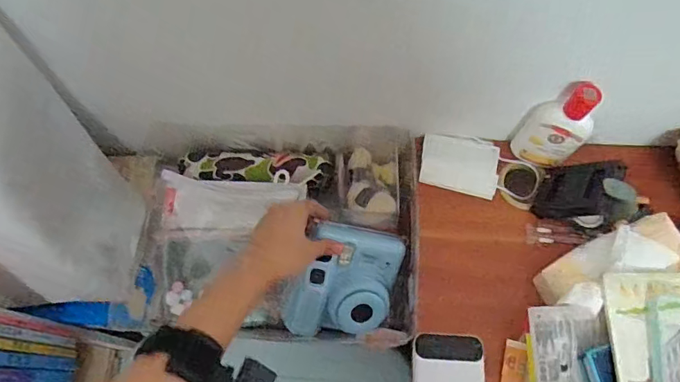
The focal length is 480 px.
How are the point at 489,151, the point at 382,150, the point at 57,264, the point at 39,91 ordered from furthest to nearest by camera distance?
the point at 382,150 → the point at 489,151 → the point at 57,264 → the point at 39,91

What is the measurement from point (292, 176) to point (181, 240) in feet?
0.45

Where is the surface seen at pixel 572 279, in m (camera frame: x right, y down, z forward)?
(0.218, 0.083, 0.449)

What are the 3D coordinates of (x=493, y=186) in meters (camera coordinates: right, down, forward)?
(0.170, -0.005, 0.528)

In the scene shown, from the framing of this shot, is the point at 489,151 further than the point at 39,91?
Yes

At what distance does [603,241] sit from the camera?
47.1cm

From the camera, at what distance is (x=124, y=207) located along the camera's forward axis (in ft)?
1.76

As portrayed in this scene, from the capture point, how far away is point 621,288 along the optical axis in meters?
0.44

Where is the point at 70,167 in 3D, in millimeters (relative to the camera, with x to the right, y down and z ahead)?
(-262, -23, 475)

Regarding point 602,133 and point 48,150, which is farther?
point 602,133

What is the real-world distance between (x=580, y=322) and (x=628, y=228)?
4.02 inches

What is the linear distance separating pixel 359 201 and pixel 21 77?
13.05 inches

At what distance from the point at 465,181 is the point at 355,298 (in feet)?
0.57

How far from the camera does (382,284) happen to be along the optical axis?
50.8 cm

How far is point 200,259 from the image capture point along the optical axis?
20.10 inches

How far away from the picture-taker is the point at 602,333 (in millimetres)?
441

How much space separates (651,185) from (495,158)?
17.3 cm

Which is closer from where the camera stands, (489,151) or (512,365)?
(512,365)

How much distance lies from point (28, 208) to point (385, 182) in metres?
0.37

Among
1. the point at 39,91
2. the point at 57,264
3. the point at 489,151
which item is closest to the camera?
the point at 39,91

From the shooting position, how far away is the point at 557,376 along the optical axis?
43.6 centimetres

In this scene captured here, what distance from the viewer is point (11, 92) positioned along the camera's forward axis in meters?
0.40

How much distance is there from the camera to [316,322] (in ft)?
1.66
